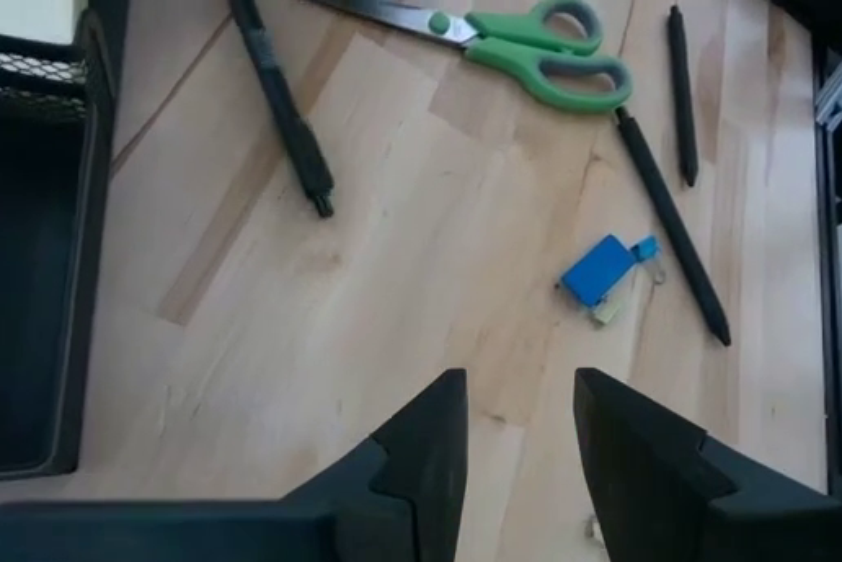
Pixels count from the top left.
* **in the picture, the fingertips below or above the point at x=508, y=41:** Below.
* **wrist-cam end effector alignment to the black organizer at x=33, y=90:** Left: 13 cm; up: 6 cm.
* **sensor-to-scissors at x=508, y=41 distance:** 28 cm.
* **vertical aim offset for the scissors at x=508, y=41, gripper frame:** Up: 9 cm.
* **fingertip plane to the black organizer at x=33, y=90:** 6 cm.
